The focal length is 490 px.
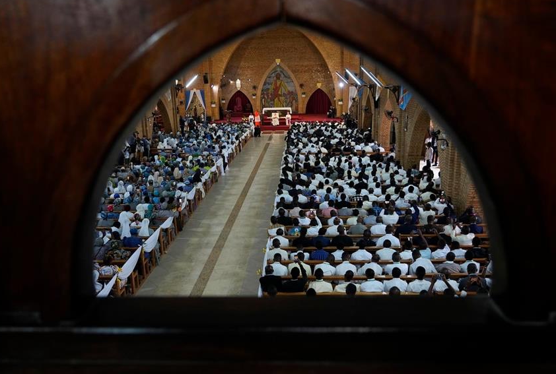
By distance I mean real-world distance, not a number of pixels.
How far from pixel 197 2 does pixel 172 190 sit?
11.6m

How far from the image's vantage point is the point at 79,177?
137cm

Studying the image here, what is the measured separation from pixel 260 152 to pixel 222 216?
33.0 feet

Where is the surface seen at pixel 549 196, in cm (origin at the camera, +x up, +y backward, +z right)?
(-3, -131, 73)

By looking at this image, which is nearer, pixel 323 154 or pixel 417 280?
pixel 417 280

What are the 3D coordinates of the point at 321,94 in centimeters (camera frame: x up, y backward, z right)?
(674, -3551, 320)

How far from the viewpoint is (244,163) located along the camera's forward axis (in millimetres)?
19791

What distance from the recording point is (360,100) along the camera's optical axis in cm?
2537

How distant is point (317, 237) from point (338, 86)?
26.2 meters

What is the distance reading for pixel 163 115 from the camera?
2515 cm

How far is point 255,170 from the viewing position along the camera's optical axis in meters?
18.4

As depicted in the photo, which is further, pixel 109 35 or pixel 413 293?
pixel 413 293

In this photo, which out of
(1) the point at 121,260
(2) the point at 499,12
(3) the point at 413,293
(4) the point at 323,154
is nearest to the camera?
(2) the point at 499,12

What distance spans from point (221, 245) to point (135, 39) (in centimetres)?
954

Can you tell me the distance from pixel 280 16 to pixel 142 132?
2143cm

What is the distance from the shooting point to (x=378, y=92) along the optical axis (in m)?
19.9

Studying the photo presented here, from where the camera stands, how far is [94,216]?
4.96 ft

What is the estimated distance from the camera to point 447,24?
1.27m

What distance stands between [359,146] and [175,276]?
11565mm

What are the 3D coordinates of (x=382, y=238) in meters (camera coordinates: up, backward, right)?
(-0.90, -8.47, 1.81)

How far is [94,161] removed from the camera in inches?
53.9

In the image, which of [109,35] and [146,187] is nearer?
[109,35]

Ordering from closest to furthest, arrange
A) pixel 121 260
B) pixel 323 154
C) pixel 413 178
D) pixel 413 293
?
pixel 413 293 < pixel 121 260 < pixel 413 178 < pixel 323 154
